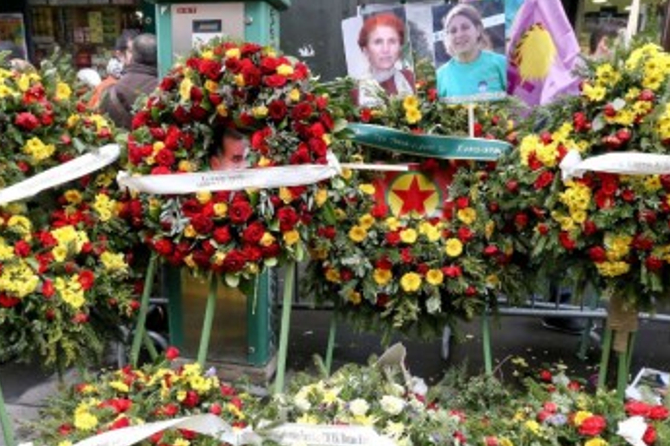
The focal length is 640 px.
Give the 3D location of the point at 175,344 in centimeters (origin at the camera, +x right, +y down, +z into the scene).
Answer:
(-98, 75, 387)

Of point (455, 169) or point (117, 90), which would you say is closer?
point (455, 169)

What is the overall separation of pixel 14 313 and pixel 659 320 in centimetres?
430

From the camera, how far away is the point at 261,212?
282cm

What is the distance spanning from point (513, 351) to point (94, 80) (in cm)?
329

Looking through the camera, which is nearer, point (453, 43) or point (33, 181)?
point (33, 181)

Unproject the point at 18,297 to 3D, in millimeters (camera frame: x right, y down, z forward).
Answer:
(-1265, 299, 2501)

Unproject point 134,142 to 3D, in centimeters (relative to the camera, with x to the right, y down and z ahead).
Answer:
(-93, -37, 295)

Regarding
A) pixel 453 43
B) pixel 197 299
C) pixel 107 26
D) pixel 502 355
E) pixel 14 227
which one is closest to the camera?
pixel 14 227

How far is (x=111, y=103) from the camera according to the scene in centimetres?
440

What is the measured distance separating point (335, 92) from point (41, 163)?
1.46 meters

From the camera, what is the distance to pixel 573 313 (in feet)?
14.6

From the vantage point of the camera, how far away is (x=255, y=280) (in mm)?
3330

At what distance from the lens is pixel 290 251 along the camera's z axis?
2898 millimetres

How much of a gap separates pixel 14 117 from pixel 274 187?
46.3 inches

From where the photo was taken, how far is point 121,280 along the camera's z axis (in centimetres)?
297

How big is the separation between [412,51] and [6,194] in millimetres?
2119

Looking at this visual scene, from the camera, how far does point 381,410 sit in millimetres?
2514

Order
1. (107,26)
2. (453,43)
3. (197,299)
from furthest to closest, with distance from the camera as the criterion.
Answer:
(107,26), (197,299), (453,43)

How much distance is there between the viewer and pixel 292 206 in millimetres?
2856

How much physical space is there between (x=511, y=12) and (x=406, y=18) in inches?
21.4

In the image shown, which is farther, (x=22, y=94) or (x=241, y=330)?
(x=241, y=330)

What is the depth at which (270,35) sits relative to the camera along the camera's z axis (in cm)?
360
